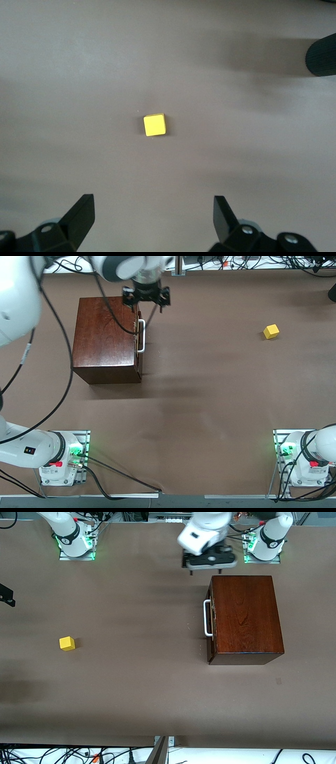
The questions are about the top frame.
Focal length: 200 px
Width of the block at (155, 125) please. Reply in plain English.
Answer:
About 0.054 m, judging by the image.
